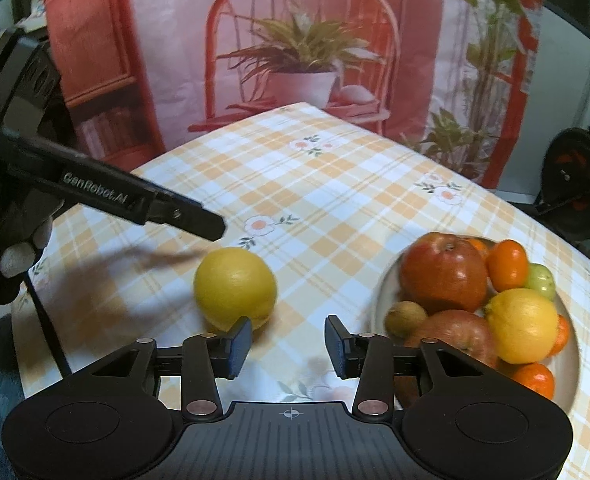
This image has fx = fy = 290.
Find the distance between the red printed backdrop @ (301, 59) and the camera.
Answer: Its depth is about 514 mm.
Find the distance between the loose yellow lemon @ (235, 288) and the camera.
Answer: Its depth is about 168 mm.
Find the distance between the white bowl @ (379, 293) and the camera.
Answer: Its depth is about 195 mm.
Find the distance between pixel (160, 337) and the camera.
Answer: Its depth is about 196 mm.
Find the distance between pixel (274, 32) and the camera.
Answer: Its depth is about 464 mm.
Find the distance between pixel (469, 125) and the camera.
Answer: Its depth is about 664 mm.
